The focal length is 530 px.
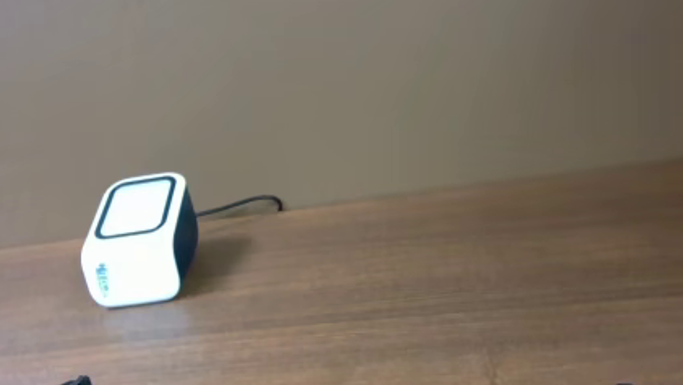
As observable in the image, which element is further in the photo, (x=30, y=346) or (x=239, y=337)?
(x=30, y=346)

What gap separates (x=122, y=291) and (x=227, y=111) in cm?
22.9

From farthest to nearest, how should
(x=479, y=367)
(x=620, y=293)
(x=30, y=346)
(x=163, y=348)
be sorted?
(x=30, y=346) → (x=163, y=348) → (x=620, y=293) → (x=479, y=367)

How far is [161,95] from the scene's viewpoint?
1.962 feet

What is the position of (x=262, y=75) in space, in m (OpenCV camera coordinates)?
(-0.087, -0.128, 0.585)

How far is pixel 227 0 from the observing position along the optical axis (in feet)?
1.82

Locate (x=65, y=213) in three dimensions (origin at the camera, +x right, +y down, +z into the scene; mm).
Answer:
(-347, 27, 665)

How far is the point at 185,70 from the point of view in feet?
1.92

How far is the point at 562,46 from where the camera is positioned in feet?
1.84

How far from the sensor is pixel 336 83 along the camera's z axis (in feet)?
1.92

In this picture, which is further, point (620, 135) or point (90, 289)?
point (620, 135)

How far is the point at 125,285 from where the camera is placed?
0.49 meters

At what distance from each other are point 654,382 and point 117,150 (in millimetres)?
580

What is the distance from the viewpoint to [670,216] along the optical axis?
49.0 centimetres

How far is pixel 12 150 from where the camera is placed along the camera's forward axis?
63.1 centimetres

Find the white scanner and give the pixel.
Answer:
(140, 241)

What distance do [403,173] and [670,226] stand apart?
11.05 inches

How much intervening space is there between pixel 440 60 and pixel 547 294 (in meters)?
0.28
